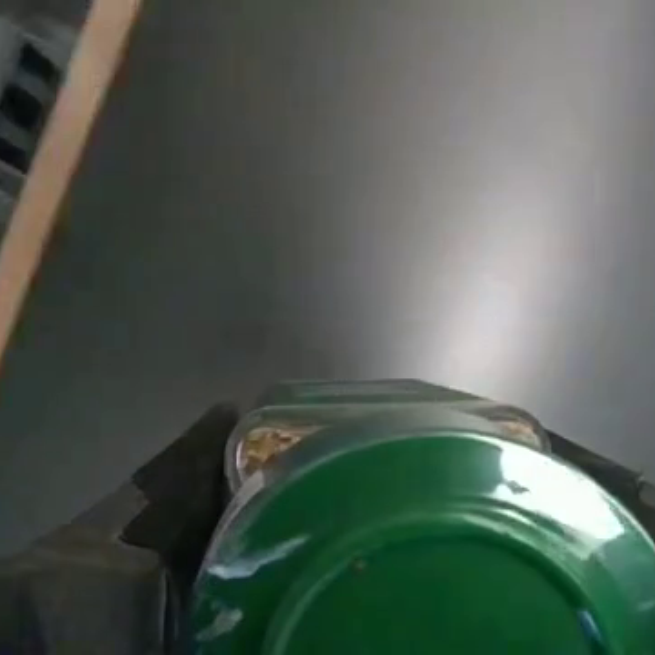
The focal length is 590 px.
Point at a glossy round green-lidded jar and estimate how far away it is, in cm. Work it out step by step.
Position in the image: (415, 539)
Edges: (217, 531), (643, 531)
Size in the image = 643 - 217 = 426 px
Real size ≈ 4.5 cm
Distance from the camera = focal length × real size / size in the image = 590 × 4.5 / 426 = 6.2 cm
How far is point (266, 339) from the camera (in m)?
0.234
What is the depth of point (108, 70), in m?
0.227
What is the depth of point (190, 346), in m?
0.233
